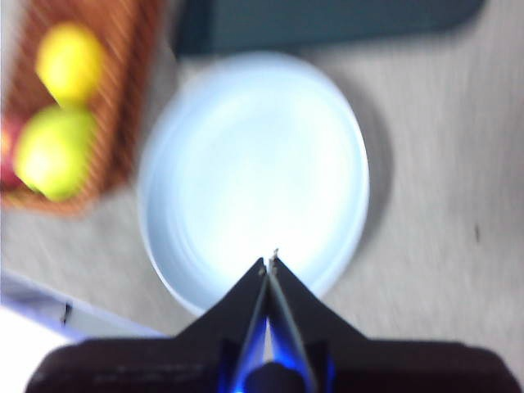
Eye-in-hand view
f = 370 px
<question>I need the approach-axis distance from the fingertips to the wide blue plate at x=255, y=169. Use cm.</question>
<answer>~18.1cm</answer>
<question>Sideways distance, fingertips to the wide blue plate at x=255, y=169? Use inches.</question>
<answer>left by 0.5in</answer>
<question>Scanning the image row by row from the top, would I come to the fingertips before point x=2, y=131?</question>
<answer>no</answer>
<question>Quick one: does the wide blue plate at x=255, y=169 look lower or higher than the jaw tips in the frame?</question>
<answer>higher</answer>
